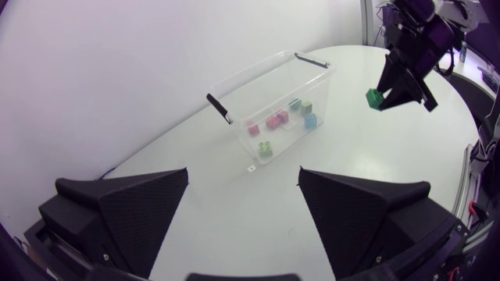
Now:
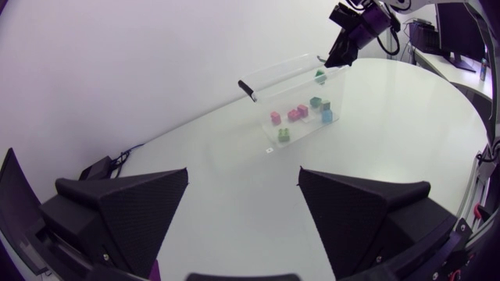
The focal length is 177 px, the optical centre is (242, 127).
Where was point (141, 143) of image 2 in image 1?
[112, 167]
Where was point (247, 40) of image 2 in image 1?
[211, 40]
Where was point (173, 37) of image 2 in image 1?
[128, 47]
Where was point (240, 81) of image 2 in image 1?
[208, 95]
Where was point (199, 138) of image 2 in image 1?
[172, 158]
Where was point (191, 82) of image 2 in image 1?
[154, 94]
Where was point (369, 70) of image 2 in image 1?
[345, 60]
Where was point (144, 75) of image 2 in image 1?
[102, 94]
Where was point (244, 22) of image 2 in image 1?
[207, 19]
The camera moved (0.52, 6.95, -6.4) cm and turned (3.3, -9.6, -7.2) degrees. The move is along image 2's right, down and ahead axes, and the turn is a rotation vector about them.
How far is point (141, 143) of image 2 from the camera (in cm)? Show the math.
Same point in image 1: (112, 167)
Lens distortion: too large to triangulate
Estimated depth ≈ 74.4 cm
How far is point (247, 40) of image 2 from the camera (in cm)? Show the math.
Same point in image 1: (211, 40)
Lens distortion: too large to triangulate
Estimated depth ≈ 69.0 cm
